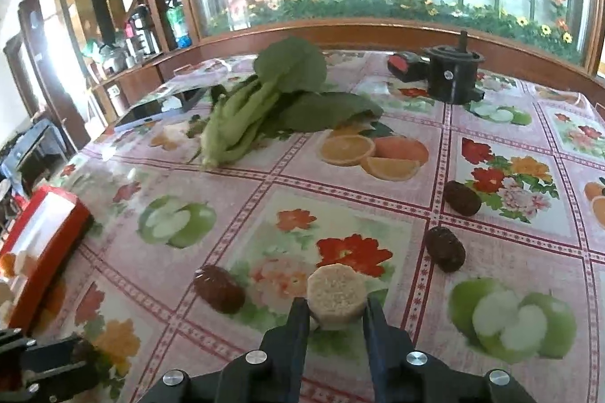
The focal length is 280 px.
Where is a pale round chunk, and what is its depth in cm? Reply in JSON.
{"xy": [336, 289], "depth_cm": 10.8}
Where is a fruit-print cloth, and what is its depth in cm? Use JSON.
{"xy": [562, 226], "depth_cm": 14.9}
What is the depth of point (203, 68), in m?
0.453
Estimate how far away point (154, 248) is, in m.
0.170
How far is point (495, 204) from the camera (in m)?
0.170
